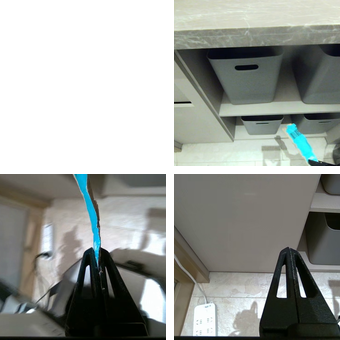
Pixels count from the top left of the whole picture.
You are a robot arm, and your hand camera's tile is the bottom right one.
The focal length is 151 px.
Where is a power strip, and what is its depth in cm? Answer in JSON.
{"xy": [205, 321], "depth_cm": 67.3}
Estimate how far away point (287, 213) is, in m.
0.439
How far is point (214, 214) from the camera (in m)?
0.436
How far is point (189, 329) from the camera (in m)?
0.685
